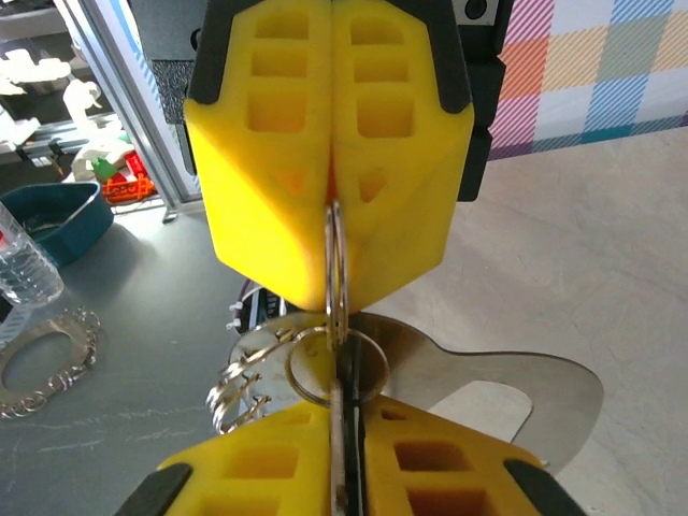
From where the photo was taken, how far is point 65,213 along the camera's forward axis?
0.777m

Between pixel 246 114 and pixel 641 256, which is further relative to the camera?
pixel 641 256

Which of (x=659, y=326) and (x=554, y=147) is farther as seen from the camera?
(x=554, y=147)

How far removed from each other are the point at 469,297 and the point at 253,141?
0.469 meters

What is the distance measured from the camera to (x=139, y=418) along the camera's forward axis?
452 mm

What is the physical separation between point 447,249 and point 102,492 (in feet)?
1.541

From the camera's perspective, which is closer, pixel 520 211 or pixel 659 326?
pixel 659 326

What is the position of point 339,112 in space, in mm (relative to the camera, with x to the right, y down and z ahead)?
(0, -25, 72)

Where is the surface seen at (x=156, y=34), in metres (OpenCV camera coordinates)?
(-0.048, -0.059, 0.110)

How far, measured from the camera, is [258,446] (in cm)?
7.1

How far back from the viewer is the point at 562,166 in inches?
25.83

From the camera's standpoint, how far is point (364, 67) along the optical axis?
79mm

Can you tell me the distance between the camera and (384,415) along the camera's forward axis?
0.264 feet

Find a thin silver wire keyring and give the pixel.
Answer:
[335, 257]

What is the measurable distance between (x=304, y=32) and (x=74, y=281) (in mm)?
692

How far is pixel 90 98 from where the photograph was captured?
1.015 meters

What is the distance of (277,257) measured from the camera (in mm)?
69
